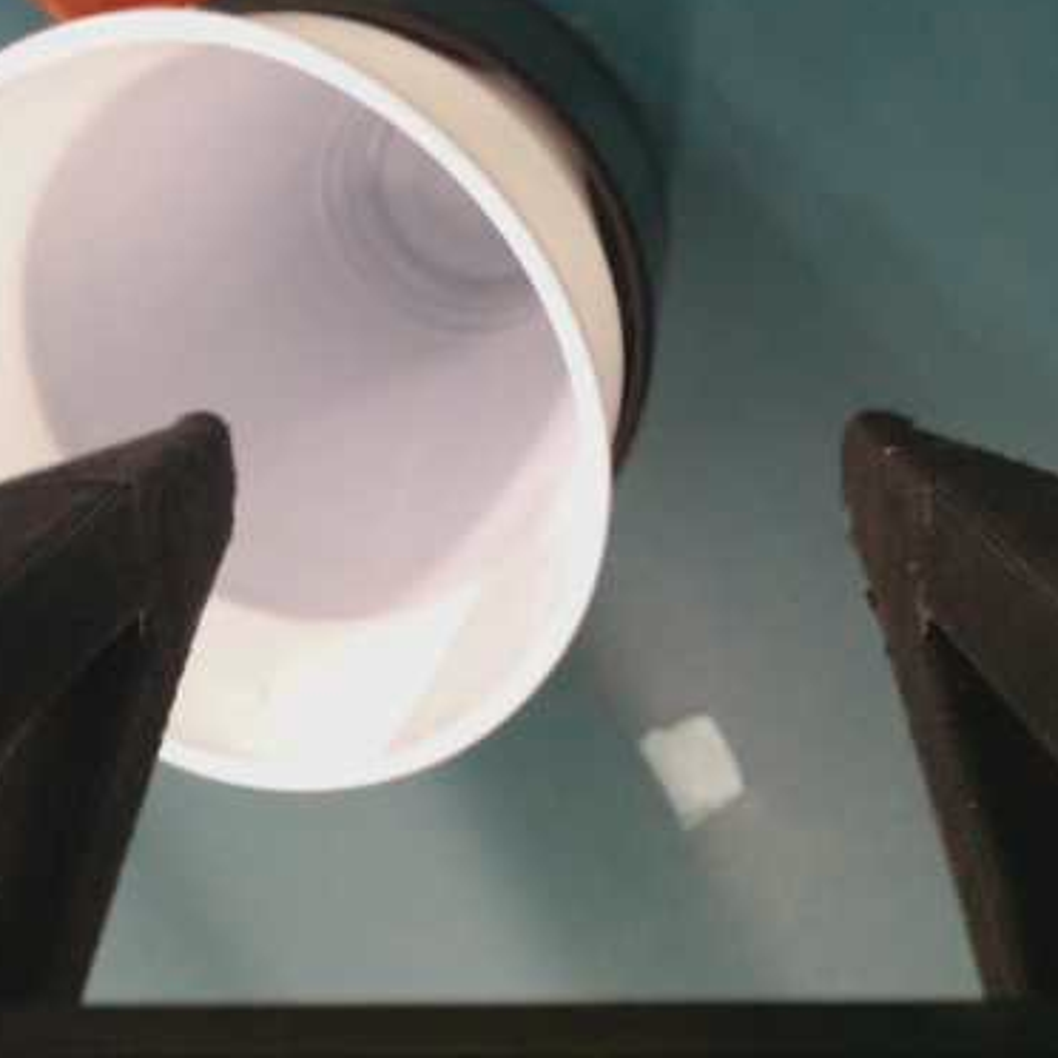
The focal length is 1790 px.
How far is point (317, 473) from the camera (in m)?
0.22
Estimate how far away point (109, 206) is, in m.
0.20
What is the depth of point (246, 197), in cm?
22.0
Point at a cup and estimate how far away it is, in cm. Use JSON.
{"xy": [328, 217], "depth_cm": 23.6}
